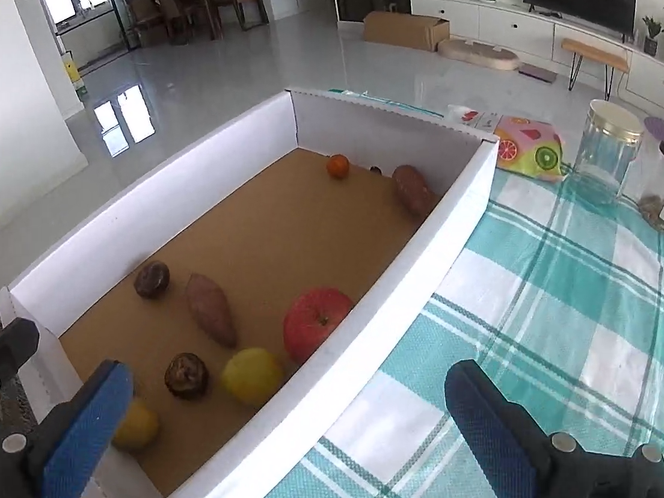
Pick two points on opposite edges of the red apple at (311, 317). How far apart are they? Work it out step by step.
Physical size: about 6.3 cm
Edge pixels: (285, 348), (337, 289)
Size in pixels = sqrt((337 - 285)^2 + (348 - 289)^2) = 79 px
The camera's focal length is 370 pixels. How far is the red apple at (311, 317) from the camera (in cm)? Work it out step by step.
Depth = focal length * physical size / size in pixels = 370 * 6.3 / 79 = 29.5 cm
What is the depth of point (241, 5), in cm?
349.9
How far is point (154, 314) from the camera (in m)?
0.38
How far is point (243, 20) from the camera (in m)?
3.58
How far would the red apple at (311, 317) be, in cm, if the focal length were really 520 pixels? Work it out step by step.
Depth = focal length * physical size / size in pixels = 520 * 6.3 / 79 = 41.5 cm
